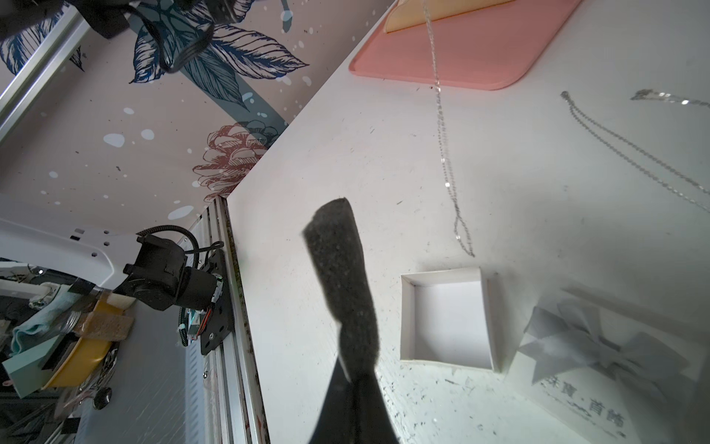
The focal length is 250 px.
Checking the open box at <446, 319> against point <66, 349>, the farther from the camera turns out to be point <66, 349>.
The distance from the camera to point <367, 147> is 414 mm.
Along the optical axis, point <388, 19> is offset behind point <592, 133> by 296 mm.
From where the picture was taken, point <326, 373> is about 279 mm away.
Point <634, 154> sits 207 mm from the camera.
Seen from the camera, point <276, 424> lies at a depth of 287 mm.
